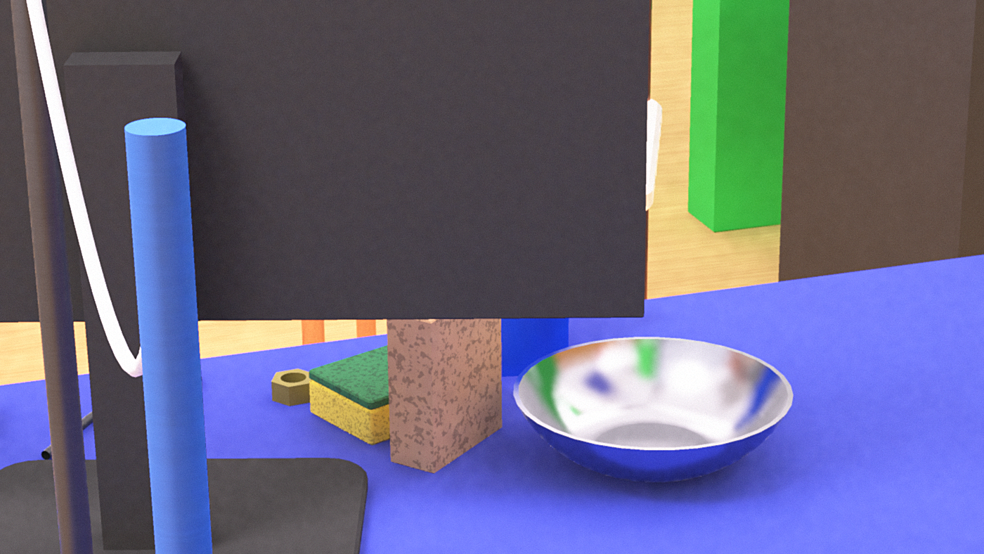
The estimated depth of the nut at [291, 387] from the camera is 136 cm.
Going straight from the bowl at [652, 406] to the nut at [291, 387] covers 23 cm.
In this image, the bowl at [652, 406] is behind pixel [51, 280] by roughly 42 cm.
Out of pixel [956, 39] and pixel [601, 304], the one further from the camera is pixel [956, 39].
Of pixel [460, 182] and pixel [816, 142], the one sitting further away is pixel [816, 142].
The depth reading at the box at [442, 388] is 126 cm.
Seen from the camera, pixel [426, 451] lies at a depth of 127 cm.
